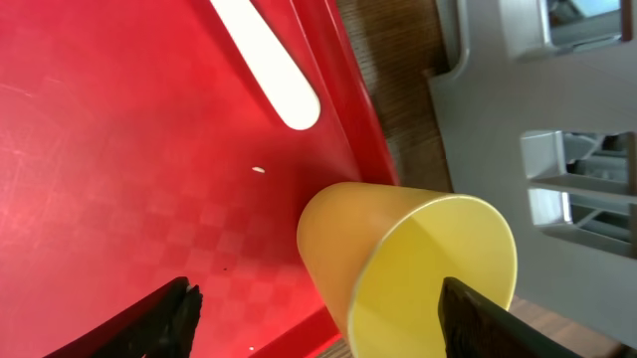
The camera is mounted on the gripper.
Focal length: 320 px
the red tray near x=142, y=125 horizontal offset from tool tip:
left: 0.080 m
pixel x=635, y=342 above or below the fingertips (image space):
below
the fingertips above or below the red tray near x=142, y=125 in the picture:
below
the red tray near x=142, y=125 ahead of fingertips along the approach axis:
0.072 m
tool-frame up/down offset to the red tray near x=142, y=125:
up: 0.030 m
